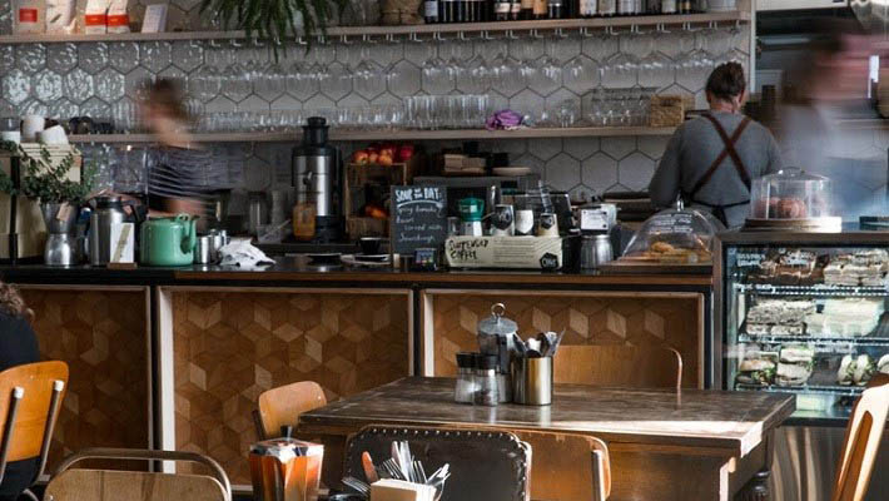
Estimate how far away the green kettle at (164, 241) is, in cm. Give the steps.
Endpoints: (139, 241), (197, 241)
True size ≈ 22.6 cm
Apparent size = 197 - 139 = 58 px
Focal length ≈ 1400 px
Depth = focal length * true size / apparent size = 1400 * 22.6 / 58 = 545.5 cm
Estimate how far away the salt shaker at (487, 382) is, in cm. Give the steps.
Endpoints: (487, 354), (488, 405)
True size ≈ 12.2 cm
Apparent size = sqrt((488 - 487)^2 + (405 - 354)^2) = 51 px
Depth = focal length * true size / apparent size = 1400 * 12.2 / 51 = 334.9 cm
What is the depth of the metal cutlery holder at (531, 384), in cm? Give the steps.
Endpoints: (533, 356), (533, 406)
True size ≈ 11.9 cm
Apparent size = 406 - 356 = 50 px
Depth = focal length * true size / apparent size = 1400 * 11.9 / 50 = 333.2 cm
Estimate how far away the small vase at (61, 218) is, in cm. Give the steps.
Endpoints: (40, 208), (79, 208)
True size ≈ 15.7 cm
Apparent size = 79 - 40 = 39 px
Depth = focal length * true size / apparent size = 1400 * 15.7 / 39 = 563.6 cm
